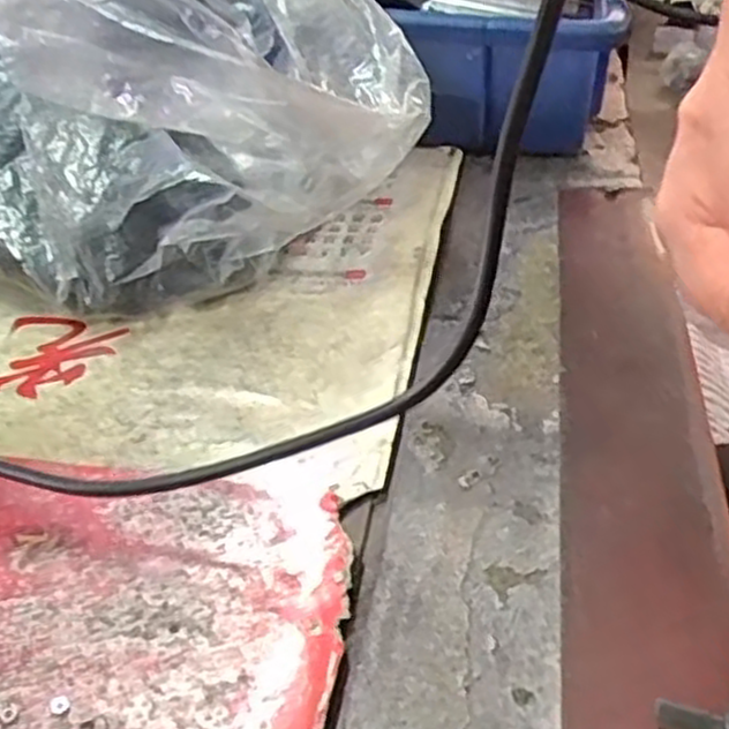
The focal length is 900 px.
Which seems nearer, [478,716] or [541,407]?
[478,716]

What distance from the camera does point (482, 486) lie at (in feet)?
0.964

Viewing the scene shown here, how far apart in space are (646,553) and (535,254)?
0.576ft

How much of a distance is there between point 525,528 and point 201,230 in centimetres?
16.3

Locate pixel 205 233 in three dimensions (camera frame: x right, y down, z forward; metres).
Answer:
(-0.060, -0.050, 0.342)

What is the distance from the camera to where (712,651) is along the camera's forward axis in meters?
0.240

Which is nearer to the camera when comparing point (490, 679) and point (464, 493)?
point (490, 679)

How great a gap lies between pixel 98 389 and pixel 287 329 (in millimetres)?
77

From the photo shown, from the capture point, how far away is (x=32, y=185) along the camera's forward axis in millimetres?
380

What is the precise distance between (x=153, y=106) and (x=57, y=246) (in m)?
0.069

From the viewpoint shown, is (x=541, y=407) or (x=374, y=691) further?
(x=541, y=407)

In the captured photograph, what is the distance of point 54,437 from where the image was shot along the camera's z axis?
1.029 ft

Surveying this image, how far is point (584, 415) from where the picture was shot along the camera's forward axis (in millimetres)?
319

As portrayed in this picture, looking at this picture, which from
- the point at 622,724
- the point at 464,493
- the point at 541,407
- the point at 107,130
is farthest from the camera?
the point at 107,130

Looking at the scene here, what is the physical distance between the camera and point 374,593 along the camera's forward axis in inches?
10.30

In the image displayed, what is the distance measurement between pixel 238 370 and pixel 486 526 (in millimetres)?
117

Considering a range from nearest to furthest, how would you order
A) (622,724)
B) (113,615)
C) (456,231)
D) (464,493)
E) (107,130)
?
(622,724)
(113,615)
(464,493)
(107,130)
(456,231)

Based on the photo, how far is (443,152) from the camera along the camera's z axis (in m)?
0.483

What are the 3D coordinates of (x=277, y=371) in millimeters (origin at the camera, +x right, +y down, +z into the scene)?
(-33, 3, 342)

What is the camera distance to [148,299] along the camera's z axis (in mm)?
364

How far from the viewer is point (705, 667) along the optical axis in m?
0.237

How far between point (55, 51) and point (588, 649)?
301 mm

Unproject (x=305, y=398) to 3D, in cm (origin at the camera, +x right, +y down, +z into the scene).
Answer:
(-2.2, 1.2, 32.9)
